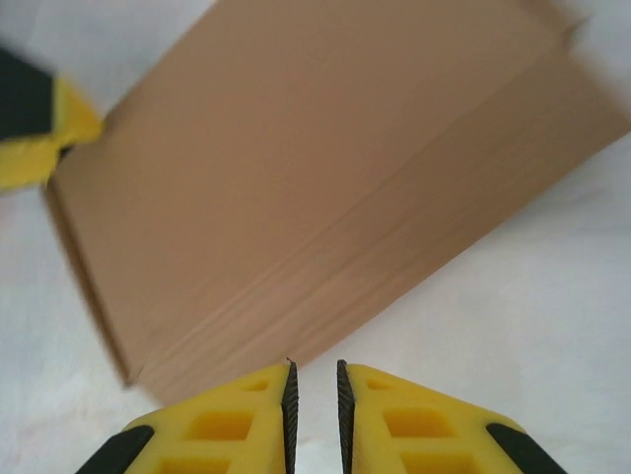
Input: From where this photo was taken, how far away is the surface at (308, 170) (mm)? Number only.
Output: 189
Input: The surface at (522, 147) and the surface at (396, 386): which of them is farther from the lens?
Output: surface at (522, 147)
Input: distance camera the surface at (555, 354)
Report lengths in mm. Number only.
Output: 183
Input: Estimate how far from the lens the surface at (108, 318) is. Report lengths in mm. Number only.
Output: 221
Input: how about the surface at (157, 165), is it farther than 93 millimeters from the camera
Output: Yep.
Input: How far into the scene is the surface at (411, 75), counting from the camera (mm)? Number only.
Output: 177
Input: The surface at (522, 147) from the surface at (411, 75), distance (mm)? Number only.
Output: 58
